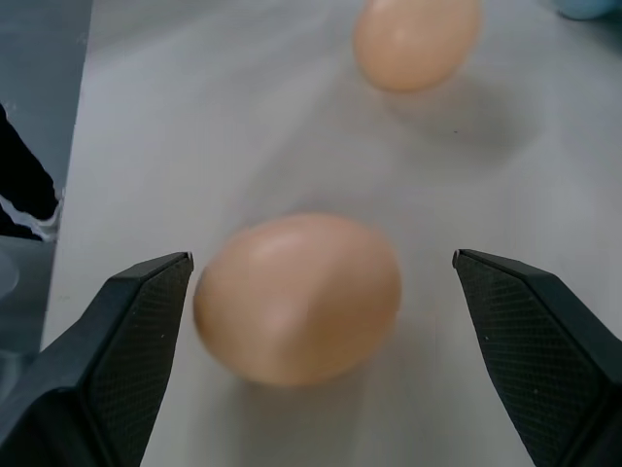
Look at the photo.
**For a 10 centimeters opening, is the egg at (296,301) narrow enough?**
Yes

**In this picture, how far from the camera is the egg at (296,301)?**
8.4 centimeters

